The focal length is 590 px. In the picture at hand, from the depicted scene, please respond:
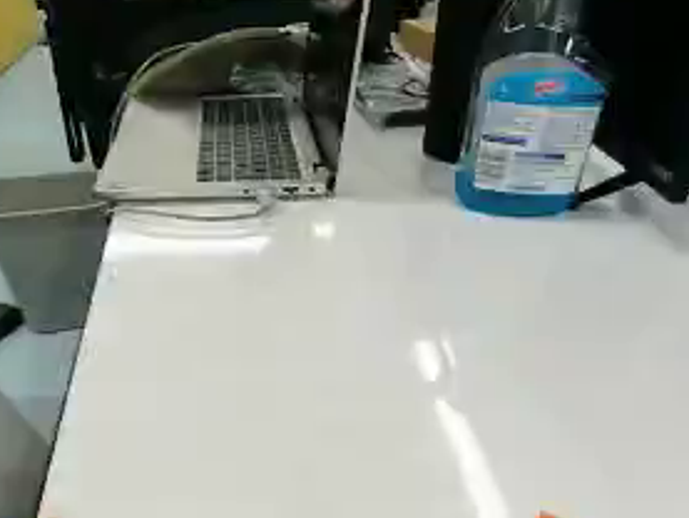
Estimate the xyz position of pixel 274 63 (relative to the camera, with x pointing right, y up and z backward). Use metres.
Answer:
(-0.091, 0.237, -0.823)

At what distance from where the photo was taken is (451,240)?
54.0 cm

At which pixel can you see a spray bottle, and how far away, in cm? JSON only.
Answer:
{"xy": [536, 46], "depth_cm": 53.8}

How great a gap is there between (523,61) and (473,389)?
0.30 m

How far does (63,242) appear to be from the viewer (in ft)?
4.85

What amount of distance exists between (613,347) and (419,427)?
0.538 ft

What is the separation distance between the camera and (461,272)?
489mm

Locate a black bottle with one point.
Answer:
(471, 18)

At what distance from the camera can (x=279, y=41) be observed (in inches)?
32.19

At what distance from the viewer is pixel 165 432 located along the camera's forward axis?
308mm

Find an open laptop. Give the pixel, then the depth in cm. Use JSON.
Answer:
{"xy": [217, 143], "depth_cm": 68.0}

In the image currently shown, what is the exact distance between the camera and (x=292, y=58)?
822 millimetres

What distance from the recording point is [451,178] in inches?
26.11

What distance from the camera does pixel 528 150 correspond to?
56.1 centimetres

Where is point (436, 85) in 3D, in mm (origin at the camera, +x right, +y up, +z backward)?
(91, 170, -680)

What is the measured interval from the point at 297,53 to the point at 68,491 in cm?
66.2

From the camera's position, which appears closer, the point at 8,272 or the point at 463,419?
the point at 463,419

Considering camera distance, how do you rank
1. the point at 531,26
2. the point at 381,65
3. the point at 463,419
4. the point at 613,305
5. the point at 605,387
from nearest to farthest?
the point at 463,419
the point at 605,387
the point at 613,305
the point at 531,26
the point at 381,65

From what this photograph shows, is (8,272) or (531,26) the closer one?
(531,26)

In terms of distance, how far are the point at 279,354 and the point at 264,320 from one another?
0.04 m
